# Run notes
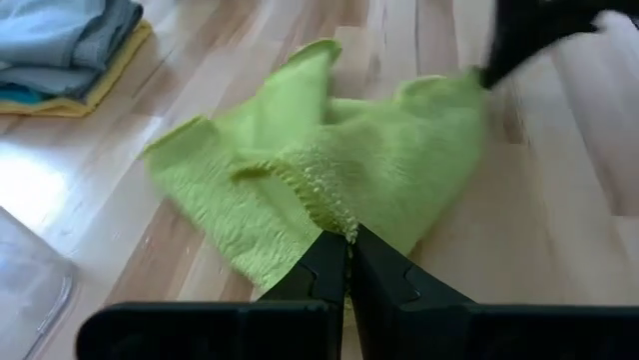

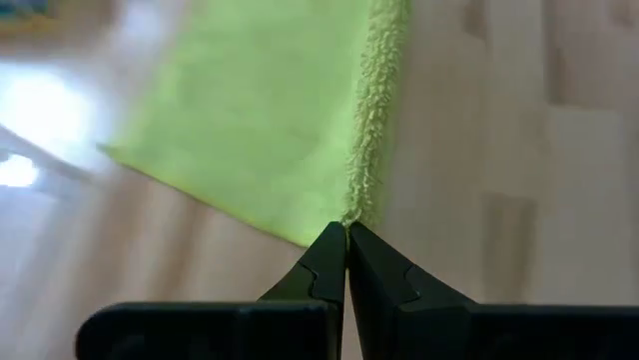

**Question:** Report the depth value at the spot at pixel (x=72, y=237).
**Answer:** 23.8 cm

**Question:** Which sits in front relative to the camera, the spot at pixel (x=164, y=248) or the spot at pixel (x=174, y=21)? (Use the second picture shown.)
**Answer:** The spot at pixel (x=164, y=248)

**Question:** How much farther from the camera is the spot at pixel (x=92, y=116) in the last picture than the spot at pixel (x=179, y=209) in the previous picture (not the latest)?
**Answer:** 3.7 cm

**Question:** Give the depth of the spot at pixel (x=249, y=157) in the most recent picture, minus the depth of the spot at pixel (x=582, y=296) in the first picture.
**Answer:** 5.7 cm

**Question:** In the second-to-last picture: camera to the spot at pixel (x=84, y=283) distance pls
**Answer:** 20.7 cm

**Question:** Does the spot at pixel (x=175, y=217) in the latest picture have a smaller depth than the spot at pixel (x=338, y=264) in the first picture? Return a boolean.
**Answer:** False

